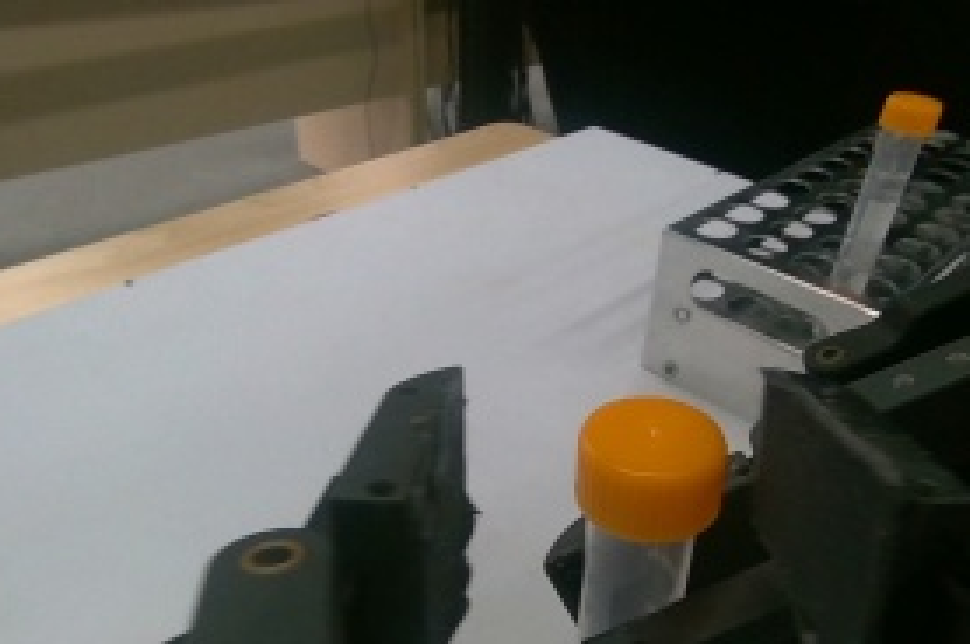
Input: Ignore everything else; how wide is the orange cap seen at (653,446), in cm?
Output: roughly 2.1 centimeters
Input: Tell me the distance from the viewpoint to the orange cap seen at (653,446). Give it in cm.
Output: roughly 11.2 centimeters
